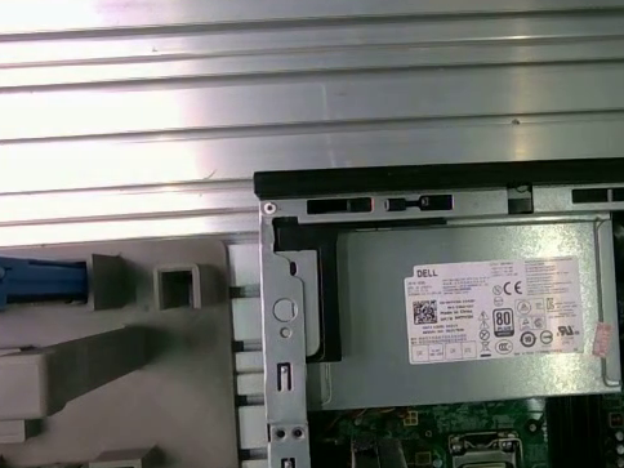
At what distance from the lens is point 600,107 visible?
378 mm

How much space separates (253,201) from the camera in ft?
1.261

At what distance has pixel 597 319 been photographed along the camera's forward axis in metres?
0.212

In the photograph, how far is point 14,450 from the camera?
1.213 ft

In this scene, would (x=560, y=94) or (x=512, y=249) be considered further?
(x=560, y=94)

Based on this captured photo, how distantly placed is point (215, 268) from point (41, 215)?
13.7 centimetres

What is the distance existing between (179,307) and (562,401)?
0.282 m

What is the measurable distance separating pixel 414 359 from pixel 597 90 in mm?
291

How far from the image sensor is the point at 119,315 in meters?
0.376

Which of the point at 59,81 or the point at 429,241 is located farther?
the point at 59,81

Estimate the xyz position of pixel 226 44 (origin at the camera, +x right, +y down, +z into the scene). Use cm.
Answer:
(-6.4, -14.2, 39.5)

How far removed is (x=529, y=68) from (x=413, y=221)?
24.3 cm

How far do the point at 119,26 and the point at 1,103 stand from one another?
10.5 cm

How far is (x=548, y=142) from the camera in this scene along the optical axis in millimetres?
378

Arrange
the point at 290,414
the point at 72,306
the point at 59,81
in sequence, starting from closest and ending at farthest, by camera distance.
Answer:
the point at 290,414 < the point at 72,306 < the point at 59,81

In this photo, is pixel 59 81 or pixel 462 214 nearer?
pixel 462 214

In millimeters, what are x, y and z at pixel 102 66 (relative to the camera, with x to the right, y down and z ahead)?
(-156, -125, 398)

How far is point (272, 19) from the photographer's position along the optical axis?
395mm

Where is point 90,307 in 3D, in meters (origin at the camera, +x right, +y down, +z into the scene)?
(-0.143, 0.048, 0.338)

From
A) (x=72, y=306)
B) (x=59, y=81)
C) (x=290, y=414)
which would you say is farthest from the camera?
(x=59, y=81)

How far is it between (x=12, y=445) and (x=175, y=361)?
0.427 feet

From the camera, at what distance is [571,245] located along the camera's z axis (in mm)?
215

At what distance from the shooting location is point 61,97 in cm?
39.7
